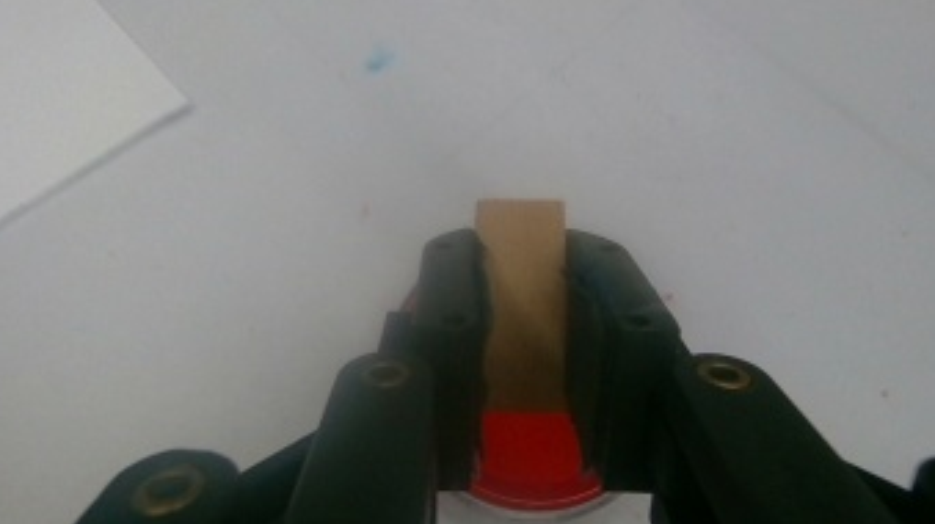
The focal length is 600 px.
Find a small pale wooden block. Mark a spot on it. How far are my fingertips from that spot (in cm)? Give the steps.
Where the fingertips would meet: pixel (517, 310), depth ≈ 11.2 cm
Small pale wooden block: pixel (517, 224), depth ≈ 10.5 cm
Ahead = object depth − fingertip depth = 10.5 − 11.2 = -0.7 cm
Right of the fingertips ≈ -0.1 cm
Down from the fingertips ≈ -1.6 cm
Distance = √(ahead² + right² + down²) = √((-0.7)² + (-0.1)² + (-1.6)²) = 1.7 cm
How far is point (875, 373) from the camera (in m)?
0.190
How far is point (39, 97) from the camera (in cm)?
19.7
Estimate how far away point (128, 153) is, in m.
0.193
